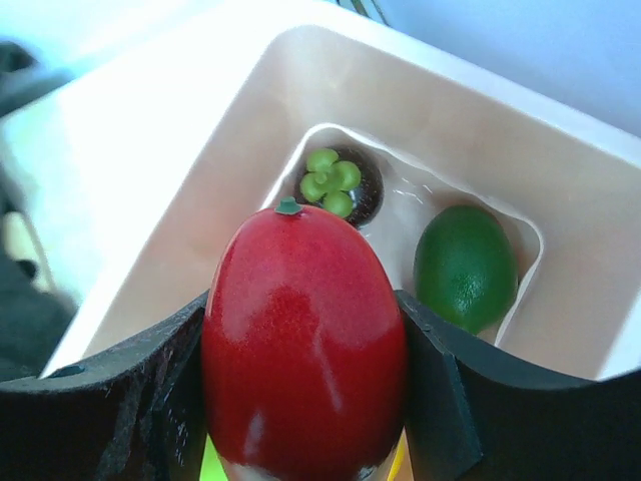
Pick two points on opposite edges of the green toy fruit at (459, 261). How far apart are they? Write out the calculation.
Physical size ≈ 6.8 cm
Edge pixels: (419, 241), (517, 291)
Size in pixels = √((517 − 419)² + (291 − 241)²) = 110 px
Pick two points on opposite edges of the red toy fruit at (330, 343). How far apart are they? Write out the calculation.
Physical size ≈ 5.5 cm
Edge pixels: (202, 343), (406, 343)
Size in pixels = 406 − 202 = 204 px
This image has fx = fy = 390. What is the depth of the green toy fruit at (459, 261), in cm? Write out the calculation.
Depth = focal length × physical size ÷ size in pixels = 390 × 6.8 ÷ 110 = 24.1 cm
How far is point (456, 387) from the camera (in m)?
0.08
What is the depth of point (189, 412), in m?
0.10
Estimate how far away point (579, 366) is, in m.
0.17
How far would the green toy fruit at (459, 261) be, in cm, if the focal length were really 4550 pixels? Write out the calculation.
Depth = focal length × physical size ÷ size in pixels = 4550 × 6.8 ÷ 110 = 281.3 cm
